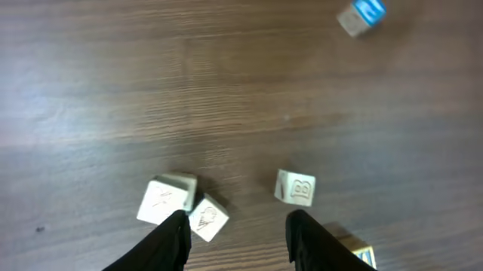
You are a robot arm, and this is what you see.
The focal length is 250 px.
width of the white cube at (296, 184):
3.9 centimeters
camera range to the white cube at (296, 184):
23.9 centimeters
